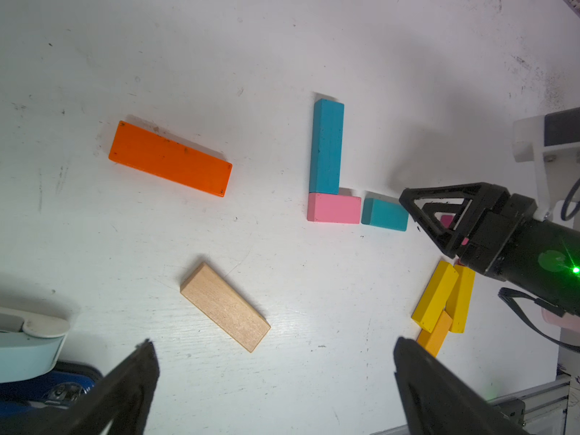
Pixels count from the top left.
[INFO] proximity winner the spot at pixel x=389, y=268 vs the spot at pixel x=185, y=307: The spot at pixel x=185, y=307
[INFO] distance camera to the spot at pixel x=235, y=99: 22.5 centimetres
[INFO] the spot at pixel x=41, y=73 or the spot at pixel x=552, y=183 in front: The spot at pixel x=41, y=73
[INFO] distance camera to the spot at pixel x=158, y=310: 20.8 centimetres
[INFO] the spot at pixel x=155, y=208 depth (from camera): 20.2 centimetres
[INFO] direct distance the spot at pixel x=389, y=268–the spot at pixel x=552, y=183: 16.8 centimetres
